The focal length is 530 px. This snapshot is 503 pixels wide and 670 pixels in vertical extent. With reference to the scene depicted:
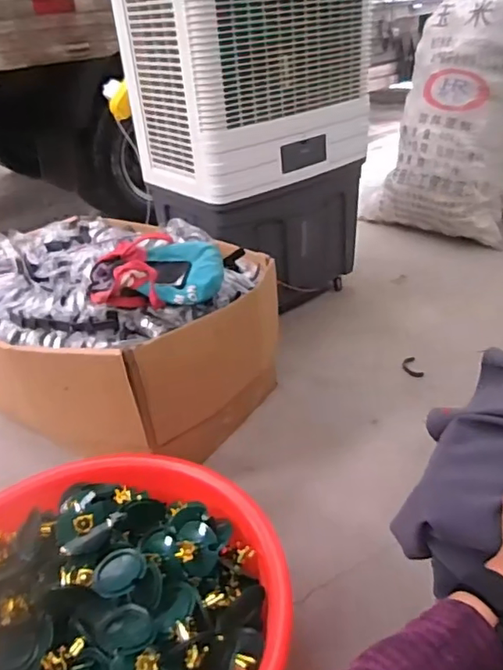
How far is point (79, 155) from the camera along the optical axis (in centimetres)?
206.9

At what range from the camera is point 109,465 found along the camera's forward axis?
0.945 metres

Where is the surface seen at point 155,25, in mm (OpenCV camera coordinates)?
(-217, -701, 1207)

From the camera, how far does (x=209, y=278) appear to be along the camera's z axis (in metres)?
1.003

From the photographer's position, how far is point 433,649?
1.107 ft

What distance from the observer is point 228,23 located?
3.719ft

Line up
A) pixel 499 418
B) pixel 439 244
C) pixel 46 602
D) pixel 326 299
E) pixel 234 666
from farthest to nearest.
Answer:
pixel 439 244 → pixel 326 299 → pixel 46 602 → pixel 234 666 → pixel 499 418

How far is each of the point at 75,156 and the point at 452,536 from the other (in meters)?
2.039

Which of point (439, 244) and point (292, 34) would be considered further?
point (439, 244)

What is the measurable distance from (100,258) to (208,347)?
299mm

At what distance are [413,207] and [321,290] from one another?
1.809ft

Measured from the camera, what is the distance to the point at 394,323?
1.567 meters

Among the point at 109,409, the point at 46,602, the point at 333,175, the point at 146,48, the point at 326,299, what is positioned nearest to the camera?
the point at 46,602

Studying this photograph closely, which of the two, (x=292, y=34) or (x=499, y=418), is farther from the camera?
(x=292, y=34)

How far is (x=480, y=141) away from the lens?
1.852 metres

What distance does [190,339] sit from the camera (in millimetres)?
999

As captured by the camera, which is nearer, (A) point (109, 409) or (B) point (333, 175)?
(A) point (109, 409)

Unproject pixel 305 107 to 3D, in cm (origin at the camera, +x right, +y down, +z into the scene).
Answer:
(13.6, -57.0, 133.6)

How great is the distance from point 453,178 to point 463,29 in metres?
0.477

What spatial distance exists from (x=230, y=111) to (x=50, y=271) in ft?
1.772

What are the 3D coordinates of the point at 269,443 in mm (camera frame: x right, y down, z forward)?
(42, 247, 1210)

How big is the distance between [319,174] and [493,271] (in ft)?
2.046

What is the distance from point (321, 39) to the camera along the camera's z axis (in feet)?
4.224
